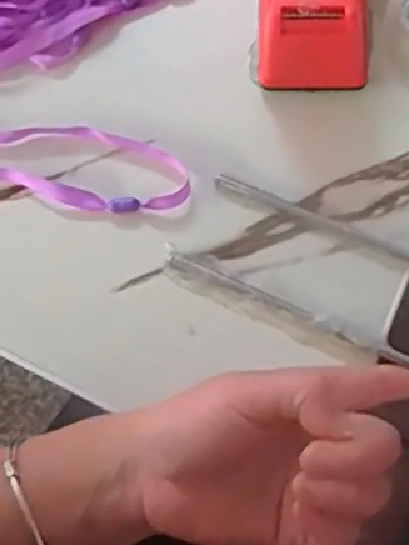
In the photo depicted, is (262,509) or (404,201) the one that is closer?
(262,509)

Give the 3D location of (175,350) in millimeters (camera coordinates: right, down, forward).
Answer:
(-14, 38, 372)

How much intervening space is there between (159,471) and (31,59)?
0.808ft

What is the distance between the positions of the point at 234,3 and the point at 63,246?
0.178 metres

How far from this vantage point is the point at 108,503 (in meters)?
0.324

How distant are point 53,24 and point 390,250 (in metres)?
0.236

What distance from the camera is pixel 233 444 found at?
31.3cm

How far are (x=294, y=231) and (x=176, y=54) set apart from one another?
0.134 m

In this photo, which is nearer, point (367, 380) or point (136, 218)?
point (367, 380)

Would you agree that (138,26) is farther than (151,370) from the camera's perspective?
Yes

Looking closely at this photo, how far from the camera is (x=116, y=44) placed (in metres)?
0.425

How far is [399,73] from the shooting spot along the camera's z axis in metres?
0.393

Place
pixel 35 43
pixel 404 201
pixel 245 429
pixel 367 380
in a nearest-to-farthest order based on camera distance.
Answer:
pixel 245 429 → pixel 367 380 → pixel 404 201 → pixel 35 43

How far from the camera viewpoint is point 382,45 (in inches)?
15.68

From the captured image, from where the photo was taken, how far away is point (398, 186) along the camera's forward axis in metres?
0.377

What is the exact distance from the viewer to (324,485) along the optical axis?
11.76 inches

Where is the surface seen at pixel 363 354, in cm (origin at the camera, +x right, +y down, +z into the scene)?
(7.7, 3.9, 35.1)

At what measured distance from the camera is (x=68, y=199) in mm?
395

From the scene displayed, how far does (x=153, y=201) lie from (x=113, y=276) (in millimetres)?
44

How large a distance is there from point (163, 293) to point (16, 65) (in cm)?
16.6

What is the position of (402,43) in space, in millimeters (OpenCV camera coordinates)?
(114, -132, 391)

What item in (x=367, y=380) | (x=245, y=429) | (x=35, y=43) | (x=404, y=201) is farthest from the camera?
(x=35, y=43)

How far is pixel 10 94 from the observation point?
427mm
